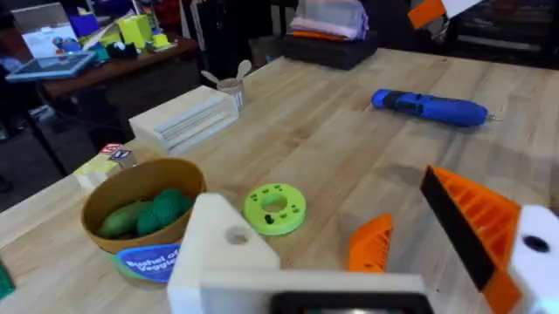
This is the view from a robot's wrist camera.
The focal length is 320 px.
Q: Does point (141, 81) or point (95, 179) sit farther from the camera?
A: point (141, 81)
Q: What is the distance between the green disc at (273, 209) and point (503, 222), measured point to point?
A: 13.9 inches
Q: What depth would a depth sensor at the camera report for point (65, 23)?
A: 62.3 inches
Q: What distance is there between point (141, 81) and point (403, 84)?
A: 114.5 inches
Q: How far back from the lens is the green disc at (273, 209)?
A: 18.1 inches
